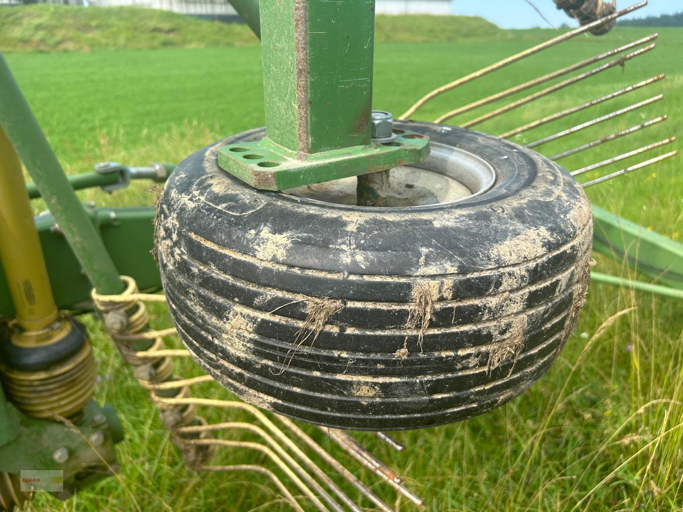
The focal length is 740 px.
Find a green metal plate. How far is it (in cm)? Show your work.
Position in the image: (316, 167)
Edges: (222, 167), (429, 150)
Apparent size = √((429 − 222)² + (167 − 150)²) = 208 px
True size ≈ 21.2 cm
Depth = focal length × true size / apparent size = 740 × 21.2 / 208 = 75.4 cm
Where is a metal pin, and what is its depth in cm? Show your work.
Position in the image: (543, 78)
Edges: (434, 121), (658, 36)
Apparent size = √((658 − 434)² + (121 − 36)²) = 240 px
True size ≈ 36.8 cm
Depth = focal length × true size / apparent size = 740 × 36.8 / 240 = 113.5 cm
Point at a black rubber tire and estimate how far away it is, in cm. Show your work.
Position in the image: (379, 289)
Edges: (167, 293), (587, 283)
Apparent size = √((587 − 167)² + (293 − 283)²) = 420 px
True size ≈ 38.4 cm
Depth = focal length × true size / apparent size = 740 × 38.4 / 420 = 67.7 cm
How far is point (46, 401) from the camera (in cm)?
103.9
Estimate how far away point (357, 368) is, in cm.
66.1
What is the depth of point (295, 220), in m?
0.68
